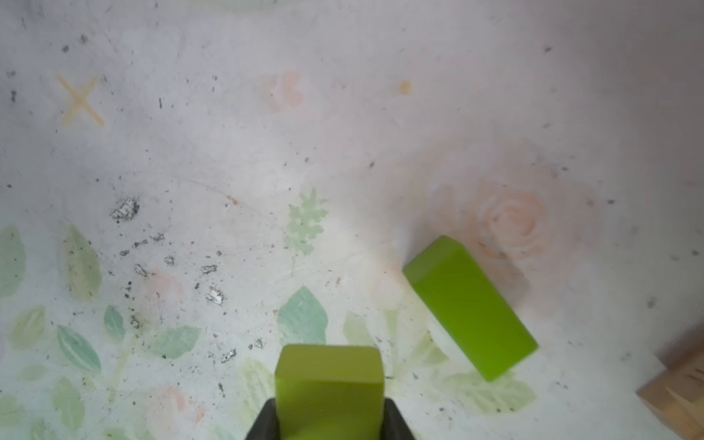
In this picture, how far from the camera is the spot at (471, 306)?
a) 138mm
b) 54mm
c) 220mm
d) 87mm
a
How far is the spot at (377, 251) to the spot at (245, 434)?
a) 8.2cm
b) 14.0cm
b
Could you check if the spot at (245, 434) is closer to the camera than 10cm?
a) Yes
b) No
b
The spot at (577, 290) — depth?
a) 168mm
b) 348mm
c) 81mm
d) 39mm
a
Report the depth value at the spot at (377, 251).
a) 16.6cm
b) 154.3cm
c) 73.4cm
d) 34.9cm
a
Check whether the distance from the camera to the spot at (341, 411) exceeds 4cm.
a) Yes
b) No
a
